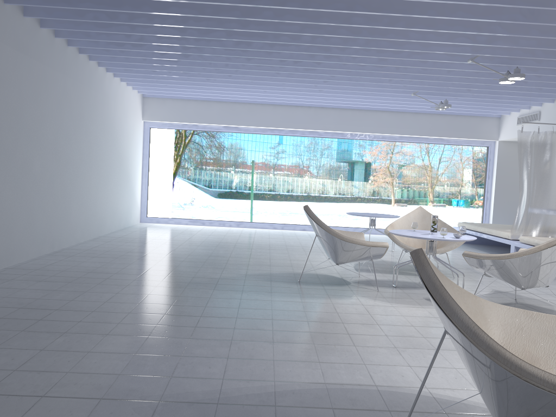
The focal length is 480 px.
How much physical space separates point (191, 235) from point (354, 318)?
16.0 ft

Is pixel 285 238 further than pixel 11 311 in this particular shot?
Yes

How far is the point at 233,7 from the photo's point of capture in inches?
174

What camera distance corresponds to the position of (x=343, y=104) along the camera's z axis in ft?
29.6

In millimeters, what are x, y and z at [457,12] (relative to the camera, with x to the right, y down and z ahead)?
(1545, -1681, 4134)

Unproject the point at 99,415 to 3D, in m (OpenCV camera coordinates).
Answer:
(-0.72, 0.83, 1.93)

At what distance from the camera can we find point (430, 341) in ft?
10.2

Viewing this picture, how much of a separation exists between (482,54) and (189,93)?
16.8 feet

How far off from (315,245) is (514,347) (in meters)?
5.56

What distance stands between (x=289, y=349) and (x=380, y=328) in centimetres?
83

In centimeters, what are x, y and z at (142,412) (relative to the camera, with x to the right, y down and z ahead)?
(-55, 84, 197)

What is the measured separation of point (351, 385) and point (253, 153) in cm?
914

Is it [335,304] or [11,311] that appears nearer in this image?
[11,311]

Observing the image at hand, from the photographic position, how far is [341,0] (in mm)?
4107

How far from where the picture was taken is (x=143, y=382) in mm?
2260

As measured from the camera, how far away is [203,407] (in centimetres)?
205

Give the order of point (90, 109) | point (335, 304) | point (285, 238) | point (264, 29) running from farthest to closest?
point (285, 238), point (90, 109), point (264, 29), point (335, 304)

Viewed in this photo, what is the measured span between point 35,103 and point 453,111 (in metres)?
7.15

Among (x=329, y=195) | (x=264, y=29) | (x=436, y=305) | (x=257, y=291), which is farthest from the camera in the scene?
(x=329, y=195)

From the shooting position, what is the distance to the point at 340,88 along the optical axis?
25.0 ft

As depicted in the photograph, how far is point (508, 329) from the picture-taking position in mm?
2006

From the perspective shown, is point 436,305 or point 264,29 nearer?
point 436,305

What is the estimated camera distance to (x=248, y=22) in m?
4.78
